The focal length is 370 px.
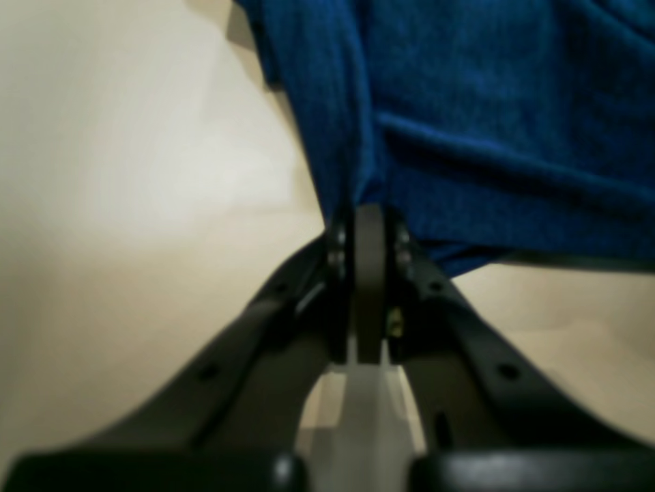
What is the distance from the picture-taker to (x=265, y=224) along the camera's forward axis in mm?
133

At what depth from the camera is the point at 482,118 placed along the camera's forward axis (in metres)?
0.134

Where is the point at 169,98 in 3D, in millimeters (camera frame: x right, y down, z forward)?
(-58, -55, 144)

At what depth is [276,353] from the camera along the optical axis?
0.073 meters

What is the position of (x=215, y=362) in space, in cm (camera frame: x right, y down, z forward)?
(-1.9, 2.0, 6.6)

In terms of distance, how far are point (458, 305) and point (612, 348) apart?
0.093 meters

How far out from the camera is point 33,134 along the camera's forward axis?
148 millimetres

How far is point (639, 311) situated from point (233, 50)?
0.180 metres

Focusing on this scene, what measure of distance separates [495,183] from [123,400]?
14.8 cm

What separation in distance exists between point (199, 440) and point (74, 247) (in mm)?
116

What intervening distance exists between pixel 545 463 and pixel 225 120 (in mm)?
138

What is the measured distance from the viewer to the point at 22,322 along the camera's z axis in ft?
0.452

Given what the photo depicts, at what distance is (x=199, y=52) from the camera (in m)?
0.145

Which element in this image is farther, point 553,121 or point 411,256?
point 553,121

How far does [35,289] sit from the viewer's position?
139mm

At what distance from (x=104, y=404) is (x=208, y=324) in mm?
43

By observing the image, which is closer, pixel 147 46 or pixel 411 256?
pixel 411 256

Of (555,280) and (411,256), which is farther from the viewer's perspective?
(555,280)

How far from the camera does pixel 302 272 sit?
0.092 meters

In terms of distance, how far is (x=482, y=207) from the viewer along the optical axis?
12.8cm

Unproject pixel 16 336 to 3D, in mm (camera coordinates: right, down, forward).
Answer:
(-107, 31, 137)
